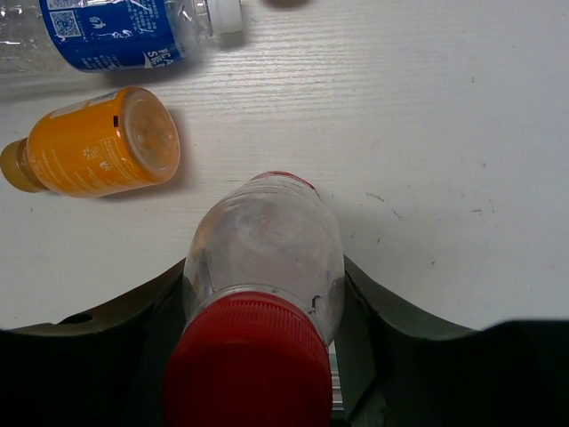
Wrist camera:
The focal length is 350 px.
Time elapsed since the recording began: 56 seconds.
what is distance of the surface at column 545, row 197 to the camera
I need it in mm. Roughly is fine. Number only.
281
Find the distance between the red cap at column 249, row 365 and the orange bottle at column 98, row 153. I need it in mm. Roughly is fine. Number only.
182
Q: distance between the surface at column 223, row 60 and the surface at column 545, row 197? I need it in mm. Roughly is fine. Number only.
279
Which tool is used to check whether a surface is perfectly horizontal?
A spirit level
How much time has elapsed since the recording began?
56 seconds
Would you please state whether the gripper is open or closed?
The gripper is closed around an object.
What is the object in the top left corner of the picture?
It is a clear plastic bottle with a blue label and a white cap.
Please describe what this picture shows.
A dark gripper holds a clear container with a red cap above a pale surface, on which an orange bottle and a clear bottle with a blue label are lying.
